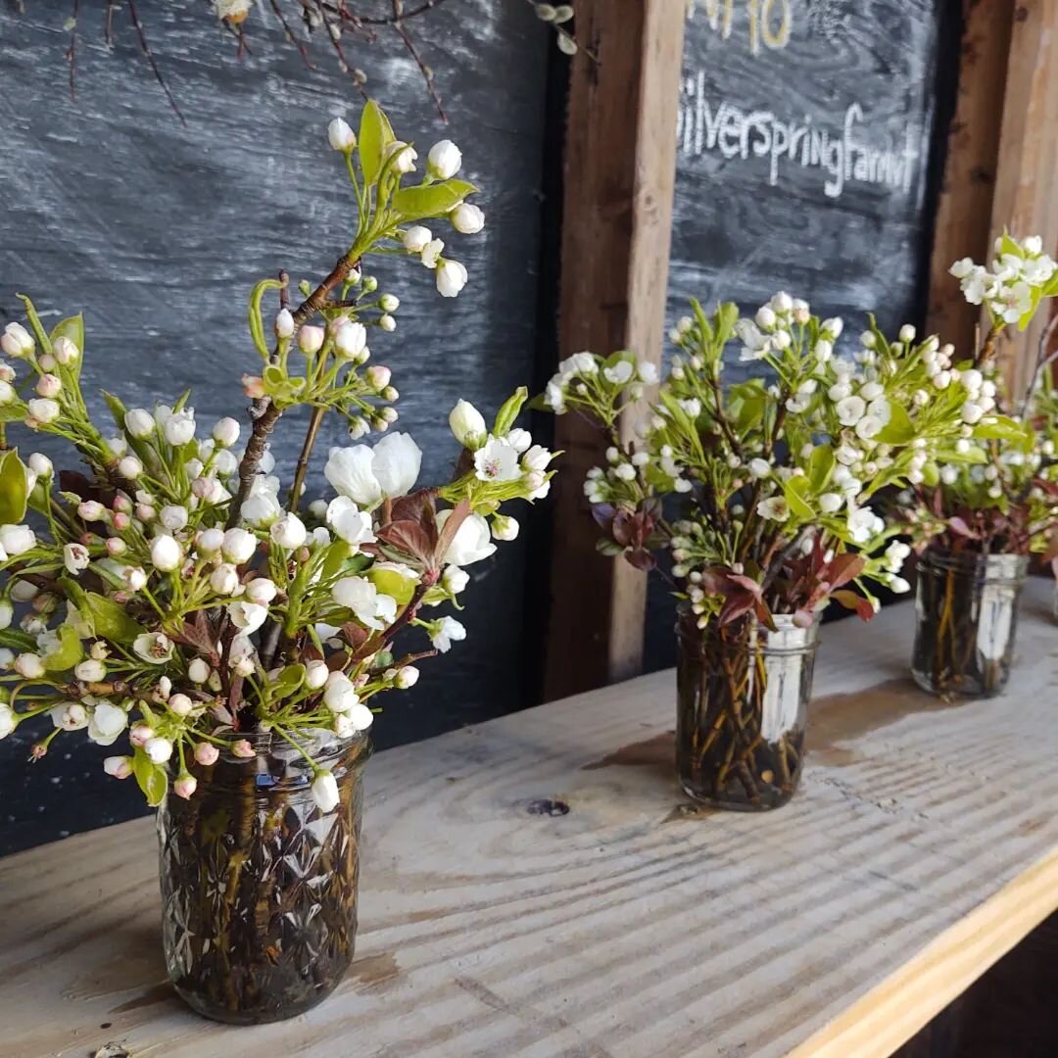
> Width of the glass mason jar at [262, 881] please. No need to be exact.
72 mm
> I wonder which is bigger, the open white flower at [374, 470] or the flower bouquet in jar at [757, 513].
the flower bouquet in jar
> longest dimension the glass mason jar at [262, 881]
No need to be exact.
102 mm
